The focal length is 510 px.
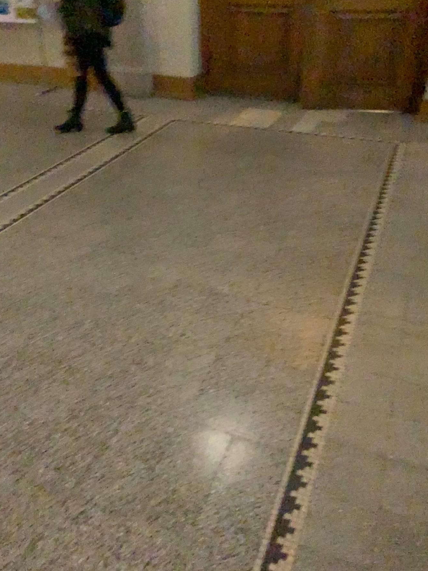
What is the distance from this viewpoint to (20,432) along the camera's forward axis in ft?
5.95

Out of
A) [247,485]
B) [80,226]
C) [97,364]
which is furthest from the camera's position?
[80,226]

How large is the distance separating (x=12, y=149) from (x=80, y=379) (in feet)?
9.95

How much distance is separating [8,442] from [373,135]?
13.6ft

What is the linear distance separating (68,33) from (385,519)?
162 inches

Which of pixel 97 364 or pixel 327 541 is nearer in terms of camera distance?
pixel 327 541

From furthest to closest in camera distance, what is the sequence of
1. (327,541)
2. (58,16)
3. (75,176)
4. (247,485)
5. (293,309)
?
(58,16)
(75,176)
(293,309)
(247,485)
(327,541)

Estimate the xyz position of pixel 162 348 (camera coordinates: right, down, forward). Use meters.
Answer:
(-0.22, 0.27, 2.21)

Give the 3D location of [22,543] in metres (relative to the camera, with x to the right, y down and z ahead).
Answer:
(-0.55, 0.74, 1.48)

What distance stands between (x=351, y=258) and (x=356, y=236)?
27cm

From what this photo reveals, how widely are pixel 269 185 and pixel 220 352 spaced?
1.87m

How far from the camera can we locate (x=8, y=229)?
10.3 ft

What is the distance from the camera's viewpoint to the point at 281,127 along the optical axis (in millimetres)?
4897

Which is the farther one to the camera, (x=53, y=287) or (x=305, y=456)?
(x=53, y=287)

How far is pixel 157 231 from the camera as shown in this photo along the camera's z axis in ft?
10.2

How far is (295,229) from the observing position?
10.3ft

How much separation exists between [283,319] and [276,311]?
64 millimetres

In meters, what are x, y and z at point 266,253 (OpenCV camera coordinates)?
(0.30, -0.18, 2.90)

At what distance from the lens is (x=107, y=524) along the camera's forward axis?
152 centimetres

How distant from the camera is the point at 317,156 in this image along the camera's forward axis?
4.21m

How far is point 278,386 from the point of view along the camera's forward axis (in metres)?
2.01

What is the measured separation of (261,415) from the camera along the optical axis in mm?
1887

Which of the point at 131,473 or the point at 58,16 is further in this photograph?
the point at 58,16
